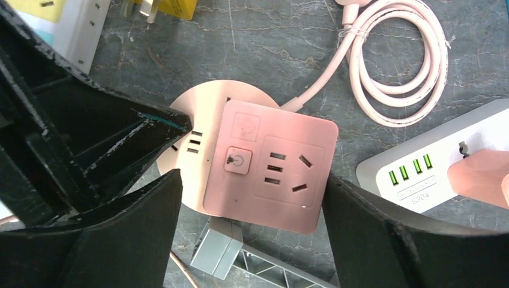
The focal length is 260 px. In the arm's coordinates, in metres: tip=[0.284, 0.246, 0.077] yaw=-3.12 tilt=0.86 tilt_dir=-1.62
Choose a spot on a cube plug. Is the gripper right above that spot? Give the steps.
Cube plug: pixel (270, 165)
Going straight down, the gripper lands at: (250, 174)
Gap right in the picture ≈ 0.008 m
Gap up in the picture ≈ 0.007 m
Picture right, in the arm's axes = (cos(yaw), sin(yaw)) = (cos(-3.12), sin(-3.12)) = (-1.000, -0.022)
Picture up, in the arm's axes = (-sin(yaw), cos(yaw)) = (0.022, -1.000)
Move = gap right * picture right + gap up * picture up = 0.008 * (-1.000, -0.022) + 0.007 * (0.022, -1.000) = (-0.008, -0.007) m
New position = tip + move = (0.284, 0.246) + (-0.008, -0.007) = (0.276, 0.239) m
Length of the move = sqrt((-0.008)^2 + (-0.007)^2) = 0.011 m
Lined up (within 0.02 m)? 0.011 < 0.02, so yes
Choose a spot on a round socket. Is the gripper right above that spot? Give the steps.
Round socket: pixel (210, 99)
Going straight down, the gripper lands at: (250, 174)
Gap right in the picture ≈ -0.026 m
Gap up in the picture ≈ 0.048 m
Picture right, in the arm's axes = (cos(yaw), sin(yaw)) = (cos(-3.12), sin(-3.12)) = (-1.000, -0.022)
Picture up, in the arm's axes = (-sin(yaw), cos(yaw)) = (0.022, -1.000)
Move = gap right * picture right + gap up * picture up = -0.026 * (-1.000, -0.022) + 0.048 * (0.022, -1.000) = (0.027, -0.047) m
New position = tip + move = (0.284, 0.246) + (0.027, -0.047) = (0.311, 0.199) m
Length of the move = sqrt(0.027^2 + (-0.047)^2) = 0.054 m
Lined up (within 0.02 m)? 0.054 >= 0.02, so no
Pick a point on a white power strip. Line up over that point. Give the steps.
White power strip: pixel (432, 141)
Going straight down, the gripper lands at: (250, 174)
Gap right in the picture ≈ 0.150 m
Gap up in the picture ≈ 0.018 m
Picture right, in the arm's axes = (cos(yaw), sin(yaw)) = (cos(-3.12), sin(-3.12)) = (-1.000, -0.022)
Picture up, in the arm's axes = (-sin(yaw), cos(yaw)) = (0.022, -1.000)
Move = gap right * picture right + gap up * picture up = 0.150 * (-1.000, -0.022) + 0.018 * (0.022, -1.000) = (-0.150, -0.021) m
New position = tip + move = (0.284, 0.246) + (-0.150, -0.021) = (0.134, 0.225) m
Length of the move = sqrt((-0.150)^2 + (-0.021)^2) = 0.151 m
Lined up before the move (within 0.02 m)? 0.151 >= 0.02, so no
